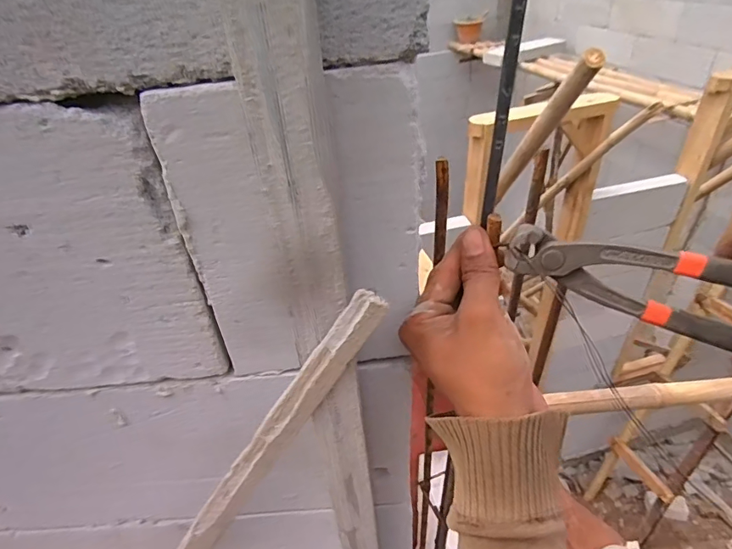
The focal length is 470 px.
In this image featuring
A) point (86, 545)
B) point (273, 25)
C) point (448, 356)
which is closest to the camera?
point (273, 25)

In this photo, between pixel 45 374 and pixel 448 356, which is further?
pixel 45 374

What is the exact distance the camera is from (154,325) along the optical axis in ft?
1.028

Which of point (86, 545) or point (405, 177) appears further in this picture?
point (86, 545)

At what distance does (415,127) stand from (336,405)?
0.182m

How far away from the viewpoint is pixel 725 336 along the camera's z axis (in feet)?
0.936

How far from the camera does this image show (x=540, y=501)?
26.1cm

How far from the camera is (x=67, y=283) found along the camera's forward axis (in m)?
0.287

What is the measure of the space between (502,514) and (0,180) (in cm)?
33.0

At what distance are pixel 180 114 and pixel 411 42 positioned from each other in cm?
11.7

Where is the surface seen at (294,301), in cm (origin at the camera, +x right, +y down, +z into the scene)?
(-4.1, 1.6, 26.7)

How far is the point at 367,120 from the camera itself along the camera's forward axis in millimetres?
252

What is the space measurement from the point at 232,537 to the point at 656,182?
1991mm

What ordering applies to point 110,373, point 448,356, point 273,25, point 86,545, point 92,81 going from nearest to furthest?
point 273,25 → point 92,81 → point 448,356 → point 110,373 → point 86,545

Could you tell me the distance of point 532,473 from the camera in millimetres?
262

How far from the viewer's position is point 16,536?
1.470 feet

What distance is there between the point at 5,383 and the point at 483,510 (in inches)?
13.69

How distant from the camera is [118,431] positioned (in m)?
0.370

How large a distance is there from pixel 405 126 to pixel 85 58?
156 millimetres

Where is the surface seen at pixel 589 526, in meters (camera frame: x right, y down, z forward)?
(0.386, 0.440, 0.804)

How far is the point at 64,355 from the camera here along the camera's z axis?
32.1 centimetres

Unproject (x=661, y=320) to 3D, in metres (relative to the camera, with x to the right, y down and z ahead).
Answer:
(0.174, 0.029, 0.290)
